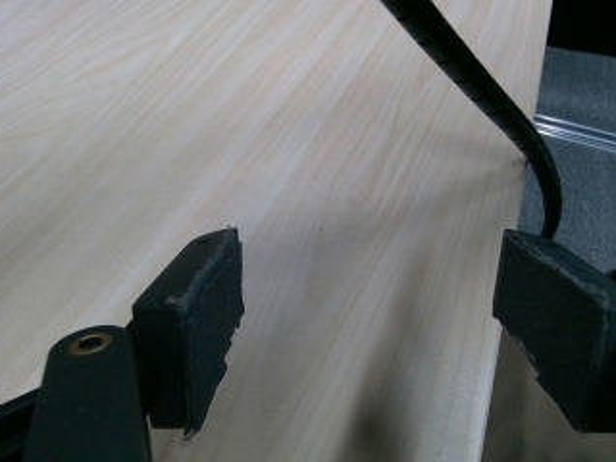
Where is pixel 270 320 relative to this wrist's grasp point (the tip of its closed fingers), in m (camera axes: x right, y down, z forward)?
(-0.031, 0.027, 0.044)

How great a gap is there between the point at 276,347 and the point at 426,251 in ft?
0.239

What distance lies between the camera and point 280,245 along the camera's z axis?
0.578ft

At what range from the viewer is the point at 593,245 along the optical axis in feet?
3.004

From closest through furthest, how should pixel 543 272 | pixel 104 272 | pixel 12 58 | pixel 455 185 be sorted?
pixel 543 272
pixel 104 272
pixel 455 185
pixel 12 58

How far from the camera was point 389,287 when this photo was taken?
162 millimetres

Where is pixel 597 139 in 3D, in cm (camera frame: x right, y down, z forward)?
(81.1, -25.6, 111.3)

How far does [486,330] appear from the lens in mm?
150

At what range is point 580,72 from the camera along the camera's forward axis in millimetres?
1306

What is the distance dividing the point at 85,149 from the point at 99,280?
3.23 inches

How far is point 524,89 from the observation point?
24.0 centimetres

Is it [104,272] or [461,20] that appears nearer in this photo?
[104,272]

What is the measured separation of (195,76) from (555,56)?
151.6cm

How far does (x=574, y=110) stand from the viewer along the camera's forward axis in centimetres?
118.8

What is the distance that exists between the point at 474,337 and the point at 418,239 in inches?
1.84

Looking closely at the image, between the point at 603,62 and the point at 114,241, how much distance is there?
1684 mm

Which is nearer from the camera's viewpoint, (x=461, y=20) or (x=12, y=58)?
(x=12, y=58)

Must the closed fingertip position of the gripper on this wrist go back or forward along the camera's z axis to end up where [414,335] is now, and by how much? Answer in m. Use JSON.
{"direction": "forward", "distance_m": 0.038}

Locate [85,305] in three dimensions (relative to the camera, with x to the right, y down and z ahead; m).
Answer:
(-0.084, 0.028, 0.163)

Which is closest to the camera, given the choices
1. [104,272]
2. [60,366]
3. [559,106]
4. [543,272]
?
[60,366]

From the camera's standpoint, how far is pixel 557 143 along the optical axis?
1118 millimetres

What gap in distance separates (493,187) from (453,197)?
2.1 centimetres

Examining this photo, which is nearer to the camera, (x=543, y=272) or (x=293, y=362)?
(x=543, y=272)

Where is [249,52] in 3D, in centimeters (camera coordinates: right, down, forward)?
(-3.7, -11.3, 26.6)

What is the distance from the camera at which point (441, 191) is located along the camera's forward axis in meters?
0.193

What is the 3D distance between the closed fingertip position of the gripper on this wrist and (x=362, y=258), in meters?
0.060

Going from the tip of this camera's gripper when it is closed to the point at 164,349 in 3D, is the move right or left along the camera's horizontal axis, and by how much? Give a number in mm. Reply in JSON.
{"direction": "left", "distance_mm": 40}
